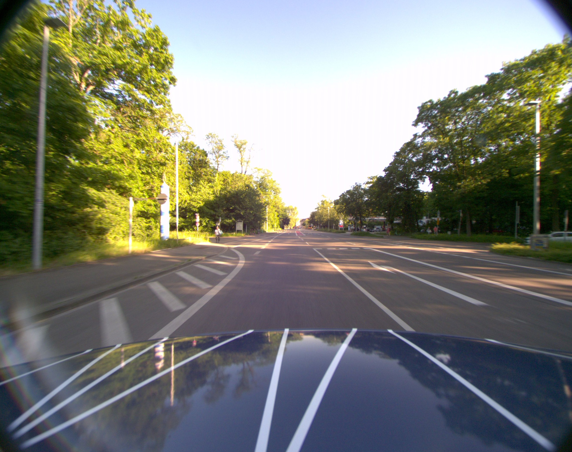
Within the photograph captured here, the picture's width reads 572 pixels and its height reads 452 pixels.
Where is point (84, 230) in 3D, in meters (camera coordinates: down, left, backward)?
(0.11, 11.04, -10.96)

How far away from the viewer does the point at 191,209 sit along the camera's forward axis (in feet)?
113

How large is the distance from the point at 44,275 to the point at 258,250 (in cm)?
981

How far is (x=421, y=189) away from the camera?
39.0m

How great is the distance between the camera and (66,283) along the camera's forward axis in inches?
231

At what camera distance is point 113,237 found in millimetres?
12294

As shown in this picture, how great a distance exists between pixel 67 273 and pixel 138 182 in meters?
9.91

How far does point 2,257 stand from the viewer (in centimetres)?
701

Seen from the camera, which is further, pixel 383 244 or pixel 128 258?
pixel 383 244

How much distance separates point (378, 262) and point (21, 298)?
11437 mm

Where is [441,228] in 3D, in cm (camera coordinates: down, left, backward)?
(9, -2830, -3694)

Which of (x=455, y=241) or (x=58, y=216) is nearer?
(x=58, y=216)

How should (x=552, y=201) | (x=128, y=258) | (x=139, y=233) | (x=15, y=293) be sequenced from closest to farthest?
(x=15, y=293) → (x=128, y=258) → (x=139, y=233) → (x=552, y=201)

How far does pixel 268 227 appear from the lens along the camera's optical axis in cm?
6816

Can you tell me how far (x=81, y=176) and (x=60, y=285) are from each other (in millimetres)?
6088

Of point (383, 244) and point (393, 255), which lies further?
point (383, 244)

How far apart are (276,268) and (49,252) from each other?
9.75m

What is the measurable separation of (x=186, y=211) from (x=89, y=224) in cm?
2633

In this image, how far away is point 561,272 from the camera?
25.7 feet

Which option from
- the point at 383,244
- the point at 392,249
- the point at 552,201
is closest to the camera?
the point at 392,249

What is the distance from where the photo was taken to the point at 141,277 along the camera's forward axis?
22.4 ft

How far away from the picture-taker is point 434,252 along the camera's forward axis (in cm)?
1317

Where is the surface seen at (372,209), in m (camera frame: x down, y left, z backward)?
(-3.24, -15.06, -35.44)
